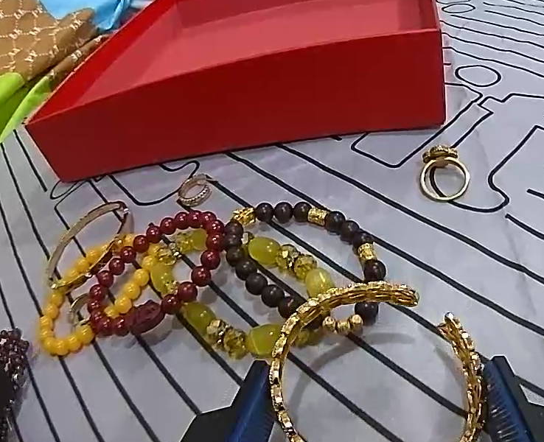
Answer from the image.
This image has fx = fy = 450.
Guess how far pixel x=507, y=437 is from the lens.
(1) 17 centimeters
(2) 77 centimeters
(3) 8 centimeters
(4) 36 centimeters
3
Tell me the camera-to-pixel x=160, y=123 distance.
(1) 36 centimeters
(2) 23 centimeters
2
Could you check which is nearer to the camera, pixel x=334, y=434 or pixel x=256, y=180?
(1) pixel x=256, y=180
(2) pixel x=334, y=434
2
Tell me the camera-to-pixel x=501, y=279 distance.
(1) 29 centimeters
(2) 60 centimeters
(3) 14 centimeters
3
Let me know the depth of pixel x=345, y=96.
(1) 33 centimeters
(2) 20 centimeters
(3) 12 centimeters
2
